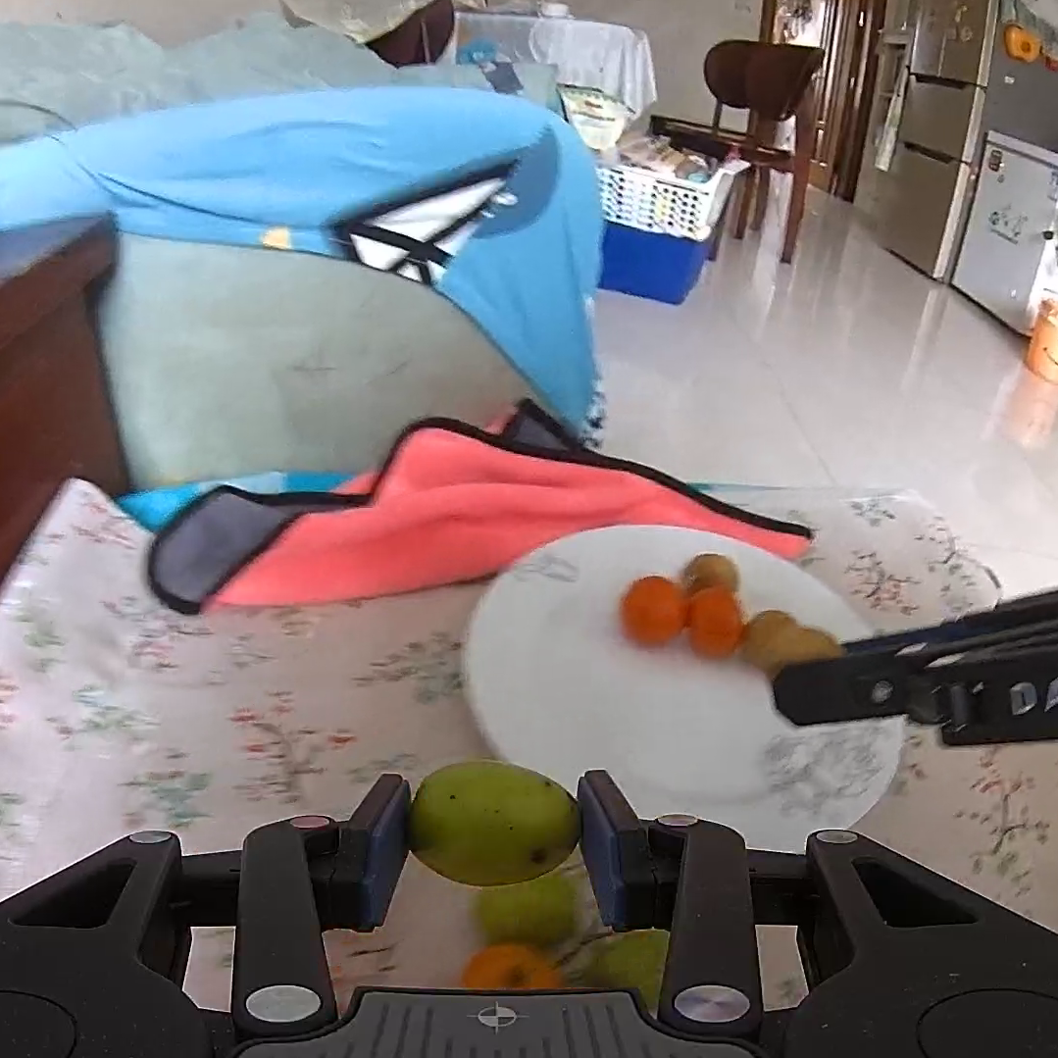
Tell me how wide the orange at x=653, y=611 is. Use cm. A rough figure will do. 3 centimetres
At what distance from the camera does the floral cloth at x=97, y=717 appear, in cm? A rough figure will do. 30 centimetres
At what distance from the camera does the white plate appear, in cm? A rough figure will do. 31 centimetres
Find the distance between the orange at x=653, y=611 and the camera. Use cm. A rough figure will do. 33 centimetres
